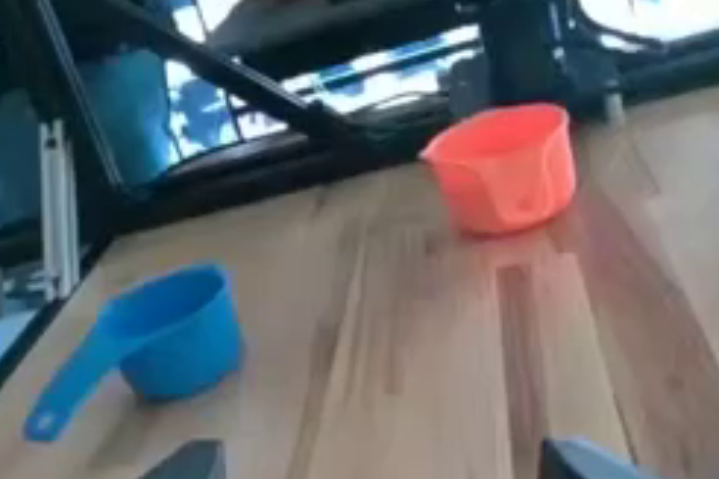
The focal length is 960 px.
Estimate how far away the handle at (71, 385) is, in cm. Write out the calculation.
Physical span ≈ 6.7 cm
Edges: (27, 439), (112, 338)
Span in pixels = √((112 - 27)² + (439 - 338)²) = 132 px
Distance = focal length × physical span / span in pixels = 960 × 6.7 / 132 = 48.7 cm
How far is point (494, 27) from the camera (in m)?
0.696
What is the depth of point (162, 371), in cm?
50.0
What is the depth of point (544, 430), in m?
0.392
